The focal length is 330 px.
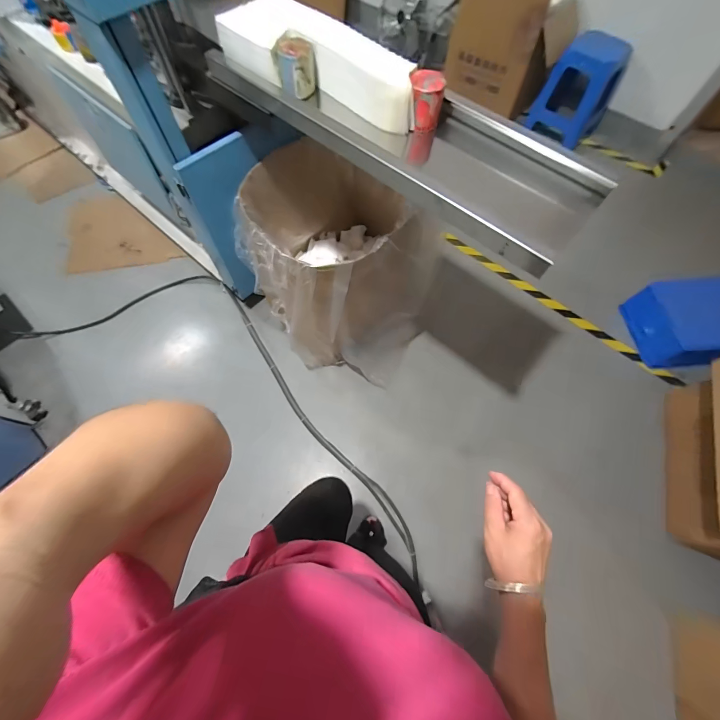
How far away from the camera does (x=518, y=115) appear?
205.7cm

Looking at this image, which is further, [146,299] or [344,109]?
[146,299]

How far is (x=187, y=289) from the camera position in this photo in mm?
1691

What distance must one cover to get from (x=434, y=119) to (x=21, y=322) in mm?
1827

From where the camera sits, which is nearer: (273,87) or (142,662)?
(142,662)

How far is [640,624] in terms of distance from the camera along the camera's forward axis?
1.153 m

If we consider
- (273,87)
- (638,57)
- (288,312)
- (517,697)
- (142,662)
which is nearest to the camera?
(142,662)

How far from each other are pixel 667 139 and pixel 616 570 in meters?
2.300

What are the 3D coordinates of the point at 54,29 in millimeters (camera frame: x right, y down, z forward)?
(-1053, -1139, 1141)

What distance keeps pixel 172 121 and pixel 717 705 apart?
224.9 centimetres

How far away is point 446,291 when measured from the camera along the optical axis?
5.166 ft

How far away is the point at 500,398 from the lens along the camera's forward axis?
57.01 inches

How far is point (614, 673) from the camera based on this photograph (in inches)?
46.55

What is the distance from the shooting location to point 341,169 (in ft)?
4.307

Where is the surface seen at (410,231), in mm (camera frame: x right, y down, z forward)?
(156, -399, 1029)

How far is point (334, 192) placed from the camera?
1380mm

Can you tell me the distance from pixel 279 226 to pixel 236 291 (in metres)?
0.347

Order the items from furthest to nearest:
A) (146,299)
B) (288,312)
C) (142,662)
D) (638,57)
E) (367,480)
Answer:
(638,57) → (146,299) → (367,480) → (288,312) → (142,662)

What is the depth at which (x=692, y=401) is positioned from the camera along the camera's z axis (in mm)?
1323

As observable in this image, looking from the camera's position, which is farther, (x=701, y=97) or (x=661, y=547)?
(x=701, y=97)

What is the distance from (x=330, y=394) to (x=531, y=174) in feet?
3.513

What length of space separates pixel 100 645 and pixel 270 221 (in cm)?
129.0

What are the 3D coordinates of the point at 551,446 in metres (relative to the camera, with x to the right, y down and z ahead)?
(0.794, 0.359, 1.371)
